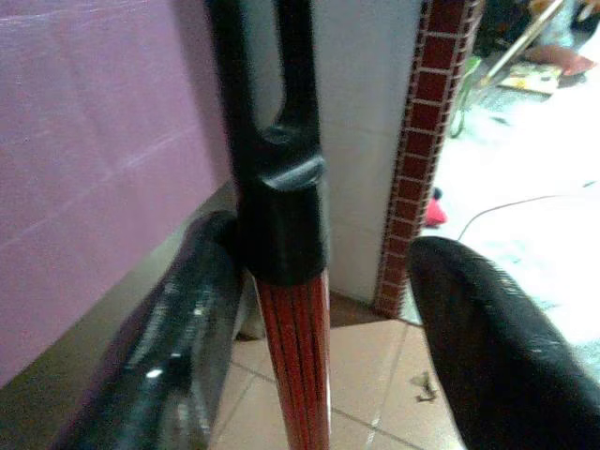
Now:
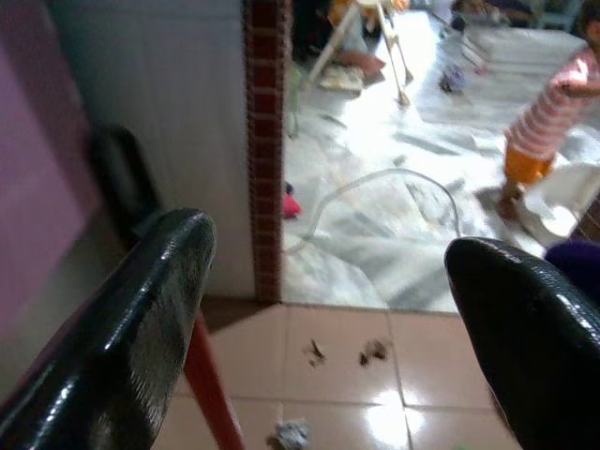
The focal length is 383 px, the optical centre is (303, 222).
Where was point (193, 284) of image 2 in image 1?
on the gripper
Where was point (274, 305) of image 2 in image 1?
[393, 320]
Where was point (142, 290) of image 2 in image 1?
on the gripper
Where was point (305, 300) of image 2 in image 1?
hidden
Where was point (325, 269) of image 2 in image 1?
hidden
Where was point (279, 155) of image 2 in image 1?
[435, 153]
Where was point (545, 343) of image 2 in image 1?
on the gripper
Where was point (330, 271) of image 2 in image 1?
hidden
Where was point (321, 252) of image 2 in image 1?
hidden
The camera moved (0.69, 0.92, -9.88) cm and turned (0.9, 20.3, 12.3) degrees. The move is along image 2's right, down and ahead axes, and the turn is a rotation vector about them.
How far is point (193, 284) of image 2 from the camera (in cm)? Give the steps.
Same point in image 1: it moves with the camera, so can't triangulate
Estimated depth ≈ 8.4 cm
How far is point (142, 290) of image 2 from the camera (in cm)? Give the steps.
Same point in image 1: it moves with the camera, so can't triangulate
Estimated depth ≈ 6.4 cm
